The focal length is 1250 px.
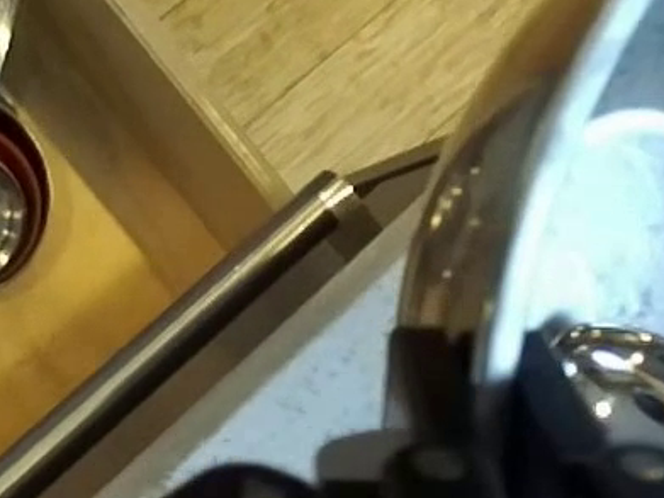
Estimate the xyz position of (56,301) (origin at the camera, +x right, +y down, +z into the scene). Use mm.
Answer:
(-128, 24, 568)

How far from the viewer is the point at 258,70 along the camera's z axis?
127.6 centimetres

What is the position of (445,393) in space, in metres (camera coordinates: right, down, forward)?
(0.013, 0.017, 0.148)

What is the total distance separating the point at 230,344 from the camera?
354mm

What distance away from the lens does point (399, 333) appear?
0.548 feet

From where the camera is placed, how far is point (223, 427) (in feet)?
0.903

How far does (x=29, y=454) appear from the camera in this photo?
0.329 m

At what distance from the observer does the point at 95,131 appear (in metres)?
0.585

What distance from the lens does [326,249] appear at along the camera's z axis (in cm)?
37.8

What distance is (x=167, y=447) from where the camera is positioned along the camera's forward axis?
0.285 meters

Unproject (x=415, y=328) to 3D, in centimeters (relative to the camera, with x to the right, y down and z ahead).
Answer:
(1.1, 1.1, 16.6)

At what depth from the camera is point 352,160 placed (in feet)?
4.305

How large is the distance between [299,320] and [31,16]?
1.043 ft

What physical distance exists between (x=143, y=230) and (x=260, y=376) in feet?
1.022

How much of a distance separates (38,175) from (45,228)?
5.1 centimetres
